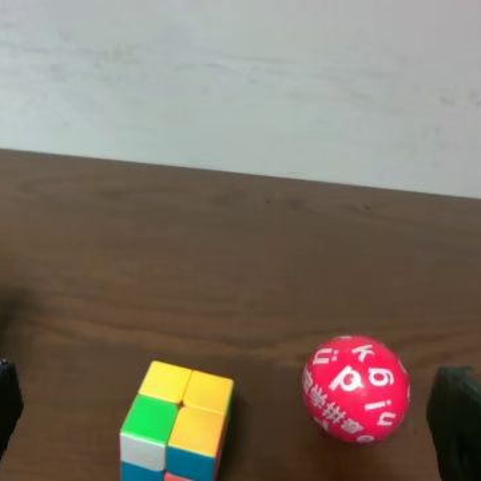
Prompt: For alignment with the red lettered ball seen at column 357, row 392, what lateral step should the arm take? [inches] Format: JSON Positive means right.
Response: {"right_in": 3.0}

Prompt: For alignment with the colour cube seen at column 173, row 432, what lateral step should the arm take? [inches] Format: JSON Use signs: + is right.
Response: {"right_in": -0.9}

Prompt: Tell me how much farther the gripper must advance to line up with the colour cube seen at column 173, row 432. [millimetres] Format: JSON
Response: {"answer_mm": 82}

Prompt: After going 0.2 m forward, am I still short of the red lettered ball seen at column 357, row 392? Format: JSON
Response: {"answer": false}

